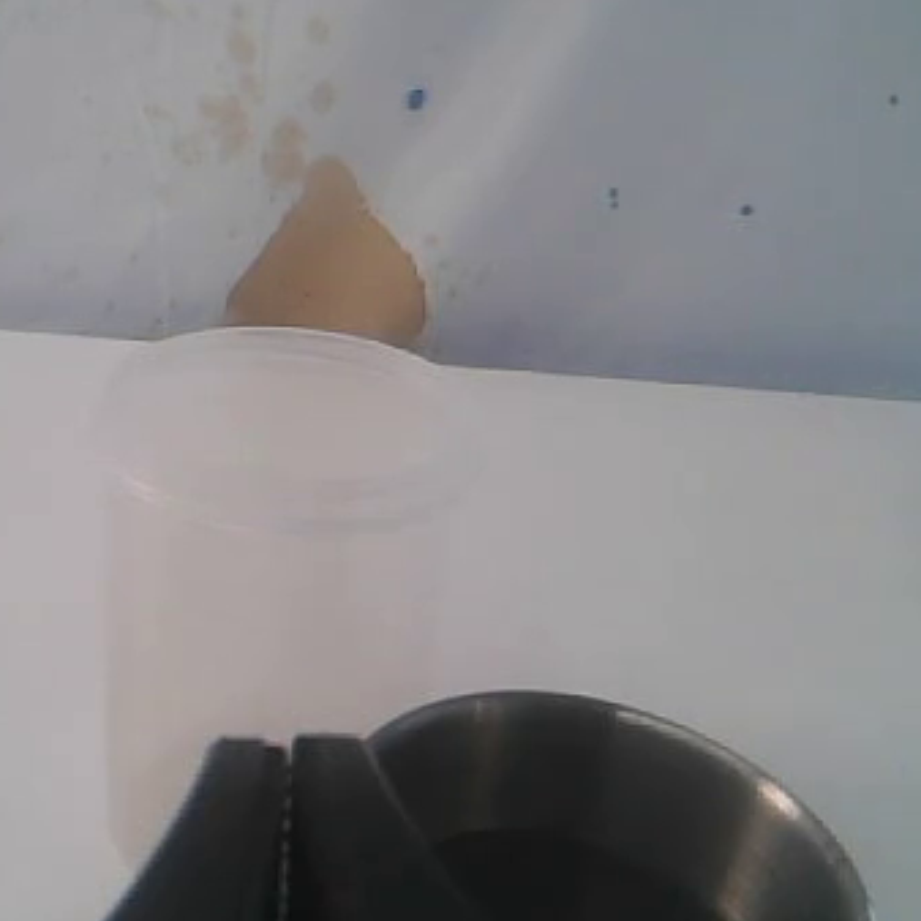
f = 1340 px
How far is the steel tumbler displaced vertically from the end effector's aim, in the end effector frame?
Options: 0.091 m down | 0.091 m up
0.091 m down

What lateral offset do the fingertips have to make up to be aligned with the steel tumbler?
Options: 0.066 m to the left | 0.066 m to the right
0.066 m to the right

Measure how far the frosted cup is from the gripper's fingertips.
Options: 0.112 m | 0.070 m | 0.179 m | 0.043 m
0.179 m

